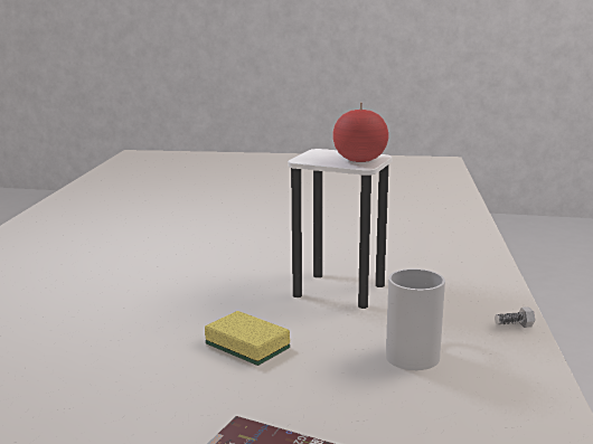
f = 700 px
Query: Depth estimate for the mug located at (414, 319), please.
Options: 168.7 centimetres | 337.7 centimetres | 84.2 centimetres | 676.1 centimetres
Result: 84.2 centimetres
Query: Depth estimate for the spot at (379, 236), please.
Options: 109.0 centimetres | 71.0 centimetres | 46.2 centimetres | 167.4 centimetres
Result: 109.0 centimetres
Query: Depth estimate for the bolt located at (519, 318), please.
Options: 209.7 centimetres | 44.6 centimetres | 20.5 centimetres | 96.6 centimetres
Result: 96.6 centimetres
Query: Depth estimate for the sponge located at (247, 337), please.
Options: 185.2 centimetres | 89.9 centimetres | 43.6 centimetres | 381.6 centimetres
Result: 89.9 centimetres
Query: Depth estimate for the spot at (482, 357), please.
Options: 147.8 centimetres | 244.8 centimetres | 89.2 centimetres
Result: 89.2 centimetres
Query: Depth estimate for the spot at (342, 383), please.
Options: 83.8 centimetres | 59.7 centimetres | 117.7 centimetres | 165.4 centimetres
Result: 83.8 centimetres
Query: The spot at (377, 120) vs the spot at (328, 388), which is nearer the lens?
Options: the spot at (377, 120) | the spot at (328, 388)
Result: the spot at (328, 388)
